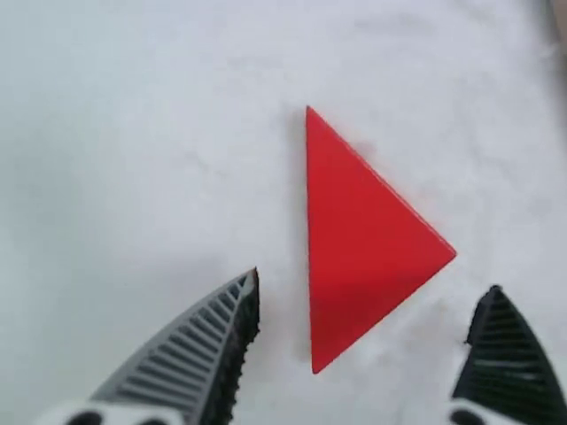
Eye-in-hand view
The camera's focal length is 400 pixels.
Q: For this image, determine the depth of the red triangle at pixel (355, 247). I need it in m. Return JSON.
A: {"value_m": 0.136}
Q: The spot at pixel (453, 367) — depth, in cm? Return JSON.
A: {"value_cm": 15.3}
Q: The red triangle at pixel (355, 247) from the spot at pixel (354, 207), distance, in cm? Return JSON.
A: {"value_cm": 1.4}
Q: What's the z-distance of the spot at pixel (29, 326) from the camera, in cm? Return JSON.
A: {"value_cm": 17.0}
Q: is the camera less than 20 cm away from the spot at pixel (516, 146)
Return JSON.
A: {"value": true}
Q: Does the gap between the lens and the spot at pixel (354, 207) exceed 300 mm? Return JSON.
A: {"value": false}
